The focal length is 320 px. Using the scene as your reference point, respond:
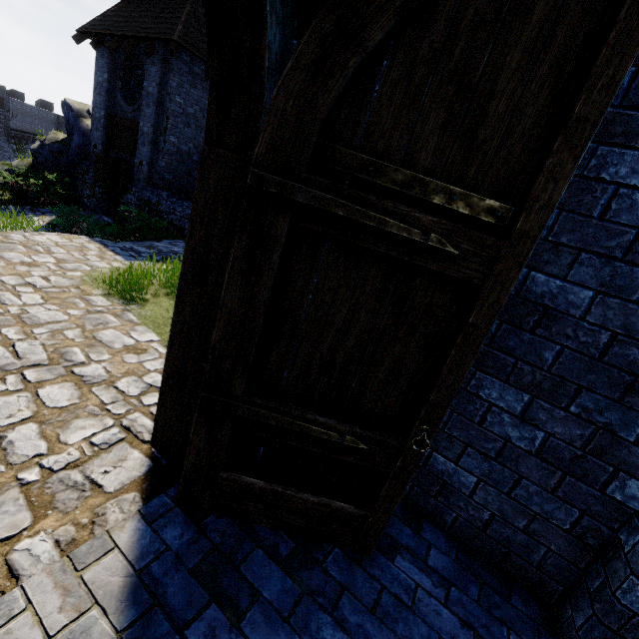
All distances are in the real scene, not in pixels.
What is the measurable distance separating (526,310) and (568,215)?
605 mm

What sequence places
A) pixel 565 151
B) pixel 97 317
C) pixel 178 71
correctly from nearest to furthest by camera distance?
pixel 565 151, pixel 97 317, pixel 178 71

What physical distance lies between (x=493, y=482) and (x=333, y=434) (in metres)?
1.38

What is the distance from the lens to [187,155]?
46.8 ft

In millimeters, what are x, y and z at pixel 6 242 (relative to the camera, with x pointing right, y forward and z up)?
(-5140, 5246, 1271)

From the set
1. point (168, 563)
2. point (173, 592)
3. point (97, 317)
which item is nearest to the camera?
point (173, 592)

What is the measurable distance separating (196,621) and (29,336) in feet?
10.3

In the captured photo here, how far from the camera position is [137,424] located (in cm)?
263

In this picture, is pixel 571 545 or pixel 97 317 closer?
pixel 571 545

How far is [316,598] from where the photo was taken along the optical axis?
1854mm

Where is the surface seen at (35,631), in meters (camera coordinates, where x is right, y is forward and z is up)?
(-1.24, 1.40, -1.37)

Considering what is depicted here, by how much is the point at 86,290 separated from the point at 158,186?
11208 millimetres

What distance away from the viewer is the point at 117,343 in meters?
3.60

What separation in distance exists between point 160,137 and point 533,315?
15.7m

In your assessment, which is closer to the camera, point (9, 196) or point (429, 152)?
point (429, 152)

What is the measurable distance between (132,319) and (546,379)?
4506 mm

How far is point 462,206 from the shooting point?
1486mm

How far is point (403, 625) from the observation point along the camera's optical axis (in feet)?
6.12

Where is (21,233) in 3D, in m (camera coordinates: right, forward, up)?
(-5.46, 5.85, 1.58)

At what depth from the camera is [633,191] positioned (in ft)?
5.78

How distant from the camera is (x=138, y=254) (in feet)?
22.4

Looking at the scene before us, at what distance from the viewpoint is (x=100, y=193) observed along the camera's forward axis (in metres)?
15.5

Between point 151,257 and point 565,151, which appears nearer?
point 565,151
